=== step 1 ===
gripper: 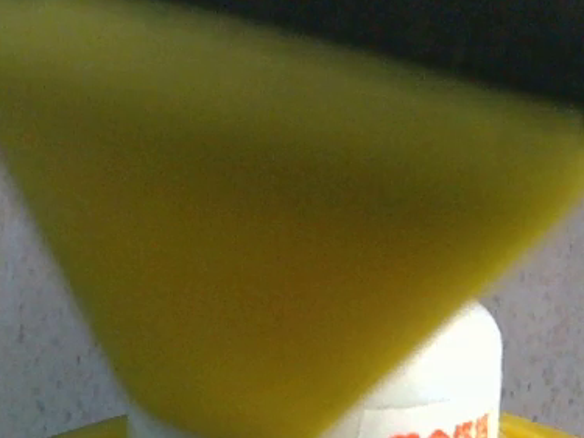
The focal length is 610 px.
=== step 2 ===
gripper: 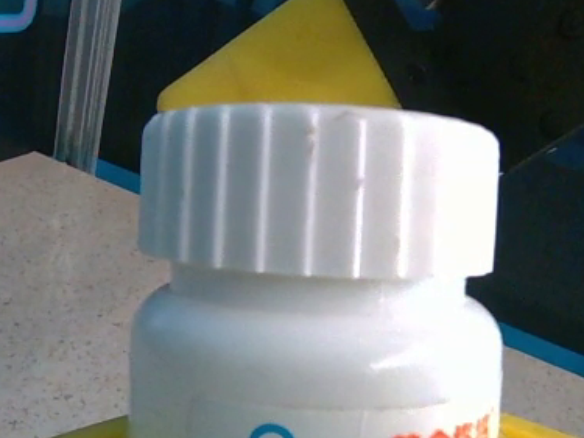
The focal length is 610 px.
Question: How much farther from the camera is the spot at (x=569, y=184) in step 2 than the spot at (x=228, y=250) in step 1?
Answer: 21.3 in

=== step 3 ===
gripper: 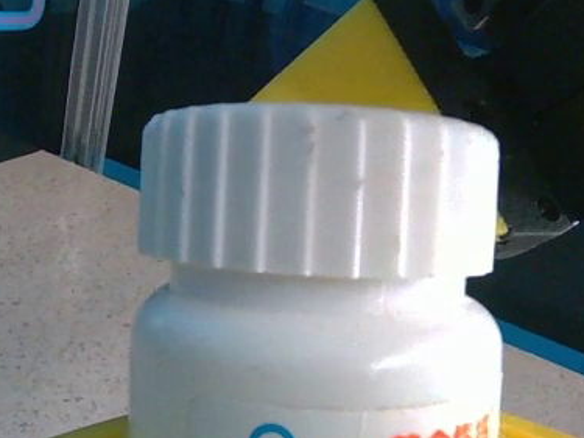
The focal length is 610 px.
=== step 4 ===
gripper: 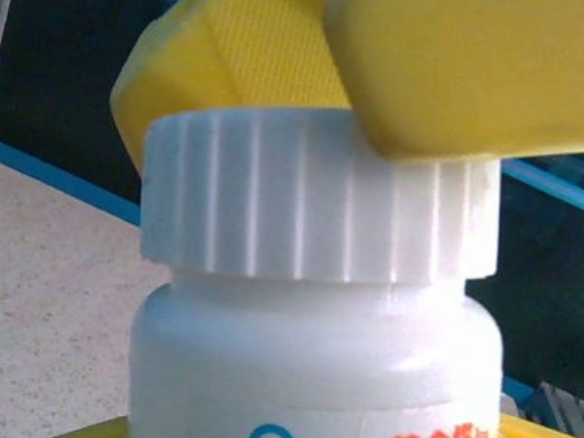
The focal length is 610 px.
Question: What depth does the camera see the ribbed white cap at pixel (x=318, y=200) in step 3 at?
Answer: Around 2.1 in

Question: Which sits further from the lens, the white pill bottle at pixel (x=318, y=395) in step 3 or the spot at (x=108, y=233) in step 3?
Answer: The spot at (x=108, y=233) in step 3

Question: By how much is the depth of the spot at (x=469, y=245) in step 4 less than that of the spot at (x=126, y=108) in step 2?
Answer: 25.9 in

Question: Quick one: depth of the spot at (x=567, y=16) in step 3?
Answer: Around 4.6 in

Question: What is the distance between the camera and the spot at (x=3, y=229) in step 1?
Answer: Around 14.1 in

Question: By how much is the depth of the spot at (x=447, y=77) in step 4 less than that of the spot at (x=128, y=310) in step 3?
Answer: 16.5 in

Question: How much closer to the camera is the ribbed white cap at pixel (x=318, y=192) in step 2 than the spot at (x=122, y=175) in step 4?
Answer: 25.3 in

